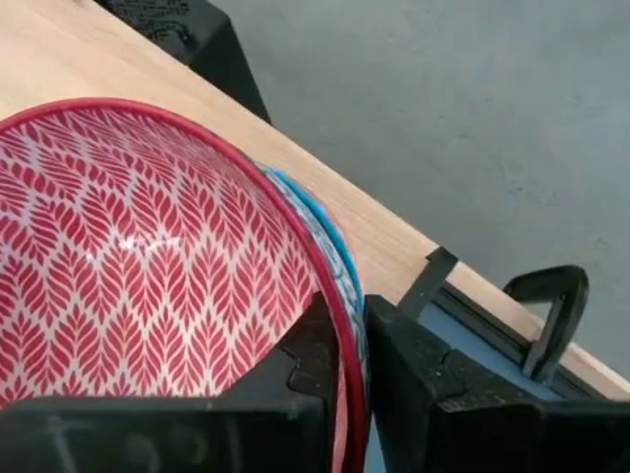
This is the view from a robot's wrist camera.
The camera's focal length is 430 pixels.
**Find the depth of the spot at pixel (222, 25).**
It's 29.9 inches away.

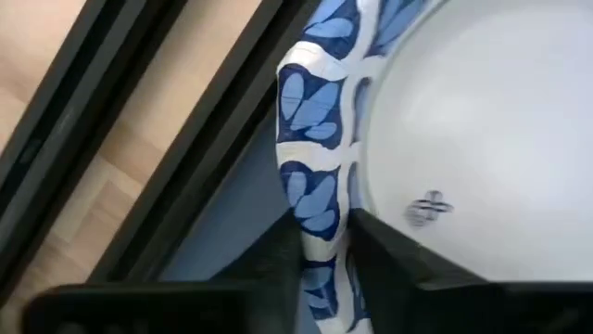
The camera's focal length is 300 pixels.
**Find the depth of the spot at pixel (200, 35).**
It's 5.2 inches away.

